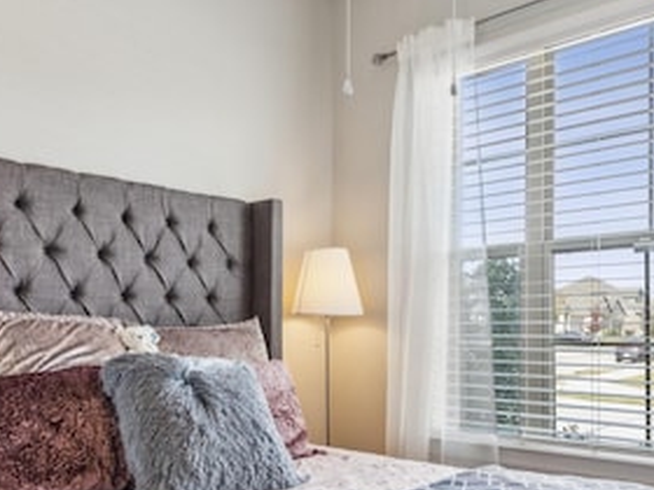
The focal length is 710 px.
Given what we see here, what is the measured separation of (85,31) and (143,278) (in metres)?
0.92

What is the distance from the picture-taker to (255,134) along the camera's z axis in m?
3.22

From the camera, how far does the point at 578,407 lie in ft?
9.09

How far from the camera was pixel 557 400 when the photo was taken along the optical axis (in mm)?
2827

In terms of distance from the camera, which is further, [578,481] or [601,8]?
[601,8]

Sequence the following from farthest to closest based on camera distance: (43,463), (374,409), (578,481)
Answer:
1. (374,409)
2. (578,481)
3. (43,463)

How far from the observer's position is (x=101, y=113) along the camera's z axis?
8.54 ft

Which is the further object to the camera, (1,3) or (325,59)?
(325,59)

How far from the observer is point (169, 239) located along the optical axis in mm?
2670

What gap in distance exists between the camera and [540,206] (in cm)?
296

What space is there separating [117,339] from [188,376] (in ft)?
1.31

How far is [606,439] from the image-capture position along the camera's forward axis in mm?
2689

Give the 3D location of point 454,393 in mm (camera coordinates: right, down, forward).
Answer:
(507, 612, 2907)

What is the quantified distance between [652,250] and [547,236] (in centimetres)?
40

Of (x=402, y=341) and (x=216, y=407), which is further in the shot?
(x=402, y=341)

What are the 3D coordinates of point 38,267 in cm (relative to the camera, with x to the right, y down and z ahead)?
(-94, 7, 223)

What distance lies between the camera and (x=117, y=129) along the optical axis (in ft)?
8.71

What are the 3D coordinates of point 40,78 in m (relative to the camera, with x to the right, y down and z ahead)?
(-0.99, -0.57, 2.42)

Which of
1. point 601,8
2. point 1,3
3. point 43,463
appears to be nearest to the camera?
point 43,463

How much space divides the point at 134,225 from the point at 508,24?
1685 mm

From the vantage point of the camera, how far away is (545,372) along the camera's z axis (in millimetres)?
2867

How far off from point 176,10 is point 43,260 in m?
1.24

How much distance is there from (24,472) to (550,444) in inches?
79.4
